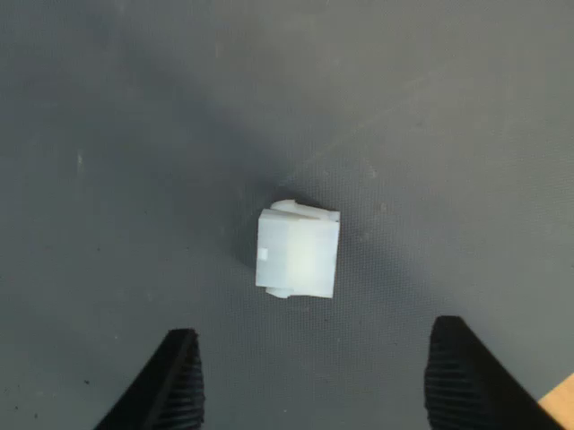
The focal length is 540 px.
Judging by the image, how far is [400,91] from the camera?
16.3cm

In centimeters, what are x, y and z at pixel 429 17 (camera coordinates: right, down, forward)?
(4.0, -5.6, 15.6)

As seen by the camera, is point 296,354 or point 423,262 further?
point 423,262

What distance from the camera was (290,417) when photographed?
0.126 meters

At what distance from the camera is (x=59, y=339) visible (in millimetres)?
197

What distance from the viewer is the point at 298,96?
0.165m

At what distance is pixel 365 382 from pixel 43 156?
13.2 cm

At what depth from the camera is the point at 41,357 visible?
20.0 cm

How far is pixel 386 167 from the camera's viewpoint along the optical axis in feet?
0.557

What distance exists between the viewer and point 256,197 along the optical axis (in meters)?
0.176

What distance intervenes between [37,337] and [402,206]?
13.7 cm

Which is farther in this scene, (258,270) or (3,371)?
(3,371)

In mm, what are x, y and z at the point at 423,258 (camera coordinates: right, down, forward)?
(45, 14, 178)

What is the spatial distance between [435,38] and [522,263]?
0.077 meters

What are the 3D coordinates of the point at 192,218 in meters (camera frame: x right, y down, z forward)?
(-0.031, 0.001, 0.179)

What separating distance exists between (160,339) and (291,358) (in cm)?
6.8

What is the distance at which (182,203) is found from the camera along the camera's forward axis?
178mm

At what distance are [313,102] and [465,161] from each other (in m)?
0.050

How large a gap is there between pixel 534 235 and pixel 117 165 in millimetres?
135

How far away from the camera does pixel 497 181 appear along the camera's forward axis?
0.169m
